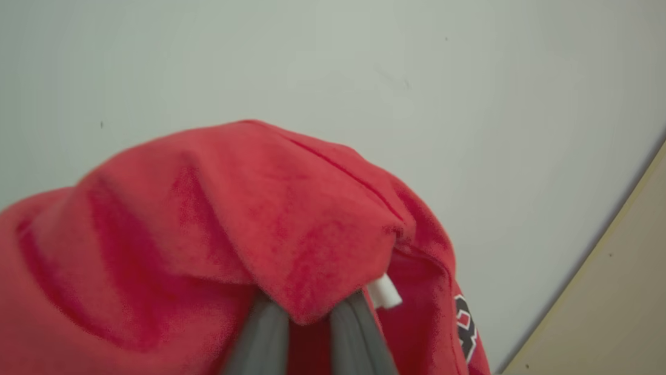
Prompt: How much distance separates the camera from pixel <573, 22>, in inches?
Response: Roughly 21.2 in.

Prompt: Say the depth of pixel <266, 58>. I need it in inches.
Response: Roughly 16.8 in.

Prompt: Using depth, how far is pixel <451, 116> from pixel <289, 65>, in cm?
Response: Roughly 28.0 cm.

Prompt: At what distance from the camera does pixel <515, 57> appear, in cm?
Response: Roughly 52.4 cm.

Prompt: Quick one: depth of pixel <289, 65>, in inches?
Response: Roughly 17.2 in.

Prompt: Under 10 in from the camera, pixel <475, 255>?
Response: No.

